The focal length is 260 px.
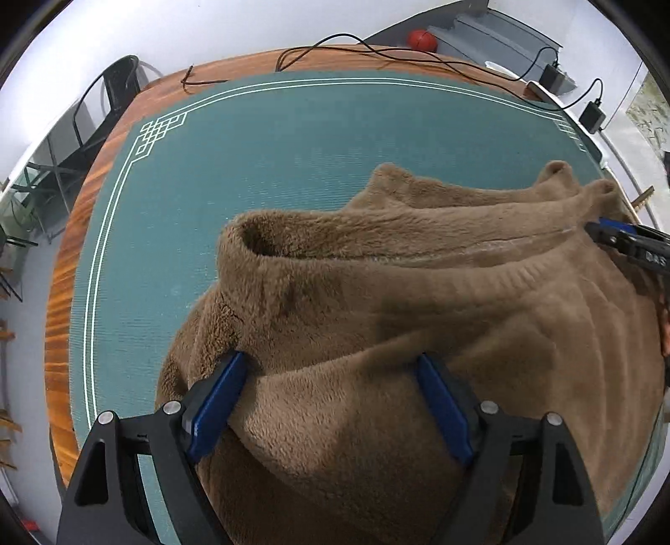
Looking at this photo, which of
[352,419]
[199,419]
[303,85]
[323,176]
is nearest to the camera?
[199,419]

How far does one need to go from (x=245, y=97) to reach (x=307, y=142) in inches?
4.91

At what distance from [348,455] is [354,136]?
0.716ft

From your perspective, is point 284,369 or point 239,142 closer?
point 284,369

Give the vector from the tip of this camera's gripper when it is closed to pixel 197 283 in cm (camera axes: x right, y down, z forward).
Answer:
(-8.2, -3.6, 1.5)

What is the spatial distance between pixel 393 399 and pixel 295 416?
3.9 centimetres

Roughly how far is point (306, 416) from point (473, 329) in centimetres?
8.4

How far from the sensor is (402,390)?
96 mm

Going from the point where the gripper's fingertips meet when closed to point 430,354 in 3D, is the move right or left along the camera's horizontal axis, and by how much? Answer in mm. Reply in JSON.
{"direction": "right", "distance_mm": 44}

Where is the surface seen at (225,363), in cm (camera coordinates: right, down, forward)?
(-4.1, 3.1, 9.2)

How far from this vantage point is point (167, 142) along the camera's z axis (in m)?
0.197

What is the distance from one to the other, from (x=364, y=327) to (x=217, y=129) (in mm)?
227

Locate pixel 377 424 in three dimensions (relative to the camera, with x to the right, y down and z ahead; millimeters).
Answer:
(18, 53, 88)

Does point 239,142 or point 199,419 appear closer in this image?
point 199,419

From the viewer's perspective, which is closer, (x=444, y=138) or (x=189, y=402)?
(x=189, y=402)

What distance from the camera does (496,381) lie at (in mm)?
99

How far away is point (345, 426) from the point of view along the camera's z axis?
0.087 meters

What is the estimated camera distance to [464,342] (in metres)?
0.107

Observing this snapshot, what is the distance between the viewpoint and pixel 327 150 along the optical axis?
18.3 centimetres

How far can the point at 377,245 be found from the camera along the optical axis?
0.377 ft

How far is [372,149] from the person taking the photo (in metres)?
0.184

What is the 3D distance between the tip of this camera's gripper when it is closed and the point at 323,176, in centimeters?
12.0

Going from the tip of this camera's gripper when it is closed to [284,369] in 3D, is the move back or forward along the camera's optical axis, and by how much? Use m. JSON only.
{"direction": "back", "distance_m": 0.030}

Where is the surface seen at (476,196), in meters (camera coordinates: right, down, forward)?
(0.086, -0.052, 0.127)

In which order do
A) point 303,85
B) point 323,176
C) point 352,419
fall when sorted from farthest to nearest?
point 303,85 → point 323,176 → point 352,419

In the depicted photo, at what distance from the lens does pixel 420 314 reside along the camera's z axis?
4.18 inches

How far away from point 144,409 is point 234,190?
0.534 ft
